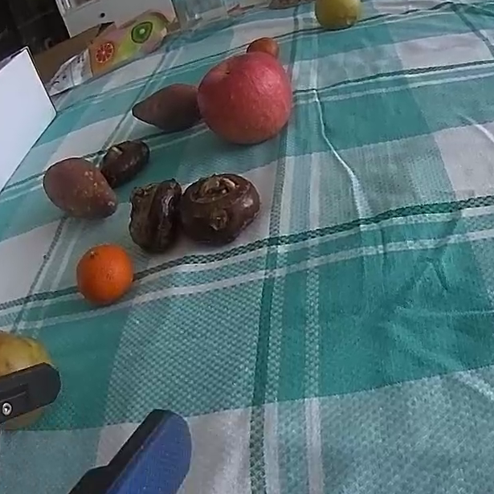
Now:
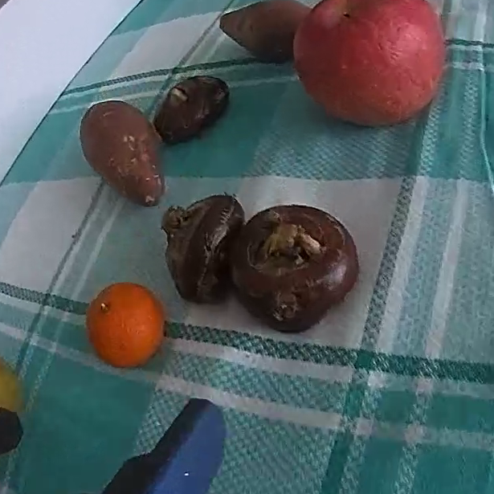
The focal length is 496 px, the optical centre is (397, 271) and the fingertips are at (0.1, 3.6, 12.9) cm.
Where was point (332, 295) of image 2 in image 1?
[247, 212]
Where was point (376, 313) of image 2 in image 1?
[275, 219]
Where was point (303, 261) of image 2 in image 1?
[226, 192]
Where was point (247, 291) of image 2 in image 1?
[193, 218]
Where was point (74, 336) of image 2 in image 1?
[58, 308]
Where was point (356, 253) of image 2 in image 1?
[257, 194]
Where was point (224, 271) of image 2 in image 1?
[175, 218]
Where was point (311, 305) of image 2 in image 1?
[234, 218]
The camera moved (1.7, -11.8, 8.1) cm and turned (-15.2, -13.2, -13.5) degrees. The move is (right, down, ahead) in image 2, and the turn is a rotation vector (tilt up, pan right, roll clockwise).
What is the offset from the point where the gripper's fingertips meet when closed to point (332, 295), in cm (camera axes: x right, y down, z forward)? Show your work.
In image 1: (247, 212)
Lens distortion: small
Corrected for the turn = (247, 212) rotated by (15.2, 13.2, 13.5) degrees = (393, 55)
Disparity in y = 55 − 295 = -240 px
Pixels from centre = 55 − 271 = -216 px
Depth = (focal length × move down − pixels from centre × move ahead) / disparity = (496 × (-11.8) − (-216) × 8.1) / (-240) = (-5852.8 − (-1749.6)) / (-240) = -4103.2 / (-240) = 17.1 cm
Right of the camera = (x − centre x) × depth / focal length = (332 − 397) × 17.1 / 496 = -2.2 cm
Down from the camera = (y − centre y) × depth / focal length = (295 − 271) × 17.1 / 496 = 0.8 cm
Offset = (right, down, depth) − fingertips = (-2.2, 0.8, 17.1) − (0.1, 3.6, 12.9) = (-2.3, -2.8, 4.2) cm
Between the fingers? no
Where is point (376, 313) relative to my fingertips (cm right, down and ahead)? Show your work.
In image 1: (275, 219)
Lens distortion: small
Corrected for the turn = (275, 219) rotated by (15.2, 13.2, 13.5) degrees = (419, 67)
Disparity in y = 67 − 313 = -246 px
Pixels from centre = 67 − 271 = -204 px
Depth = (focal length × move down − pixels from centre × move ahead) / disparity = (496 × (-11.8) − (-204) × 8.1) / (-246) = (-5852.8 − (-1652.4)) / (-246) = -4200.4 / (-246) = 17.1 cm
Right of the camera = (x − centre x) × depth / focal length = (376 − 397) × 17.1 / 496 = -0.7 cm
Down from the camera = (y − centre y) × depth / focal length = (313 − 271) × 17.1 / 496 = 1.4 cm
Offset = (right, down, depth) − fingertips = (-0.7, 1.4, 17.1) − (0.1, 3.6, 12.9) = (-0.8, -2.2, 4.2) cm
Between the fingers? no
